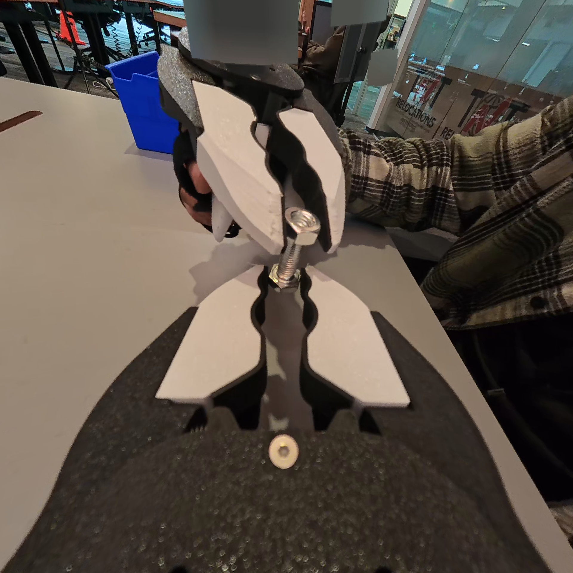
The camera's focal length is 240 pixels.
### How far is the grey worktop at column 77, row 232 to the surface at column 413, row 238? No need to be exact.
52 cm

### What's the distance from my viewpoint to the bolt at column 287, row 262? No need to be exact.
12 cm

### The grey worktop at column 77, row 232 is how far from the camera? No need to be exact.
25 cm

### How far off is the surface at column 192, row 333 from whoever took this picture? No need to be exact.
8 cm

### Give an estimate of the distance between the surface at column 274, row 248 and the surface at column 427, row 331. No need to be exact.
23 cm

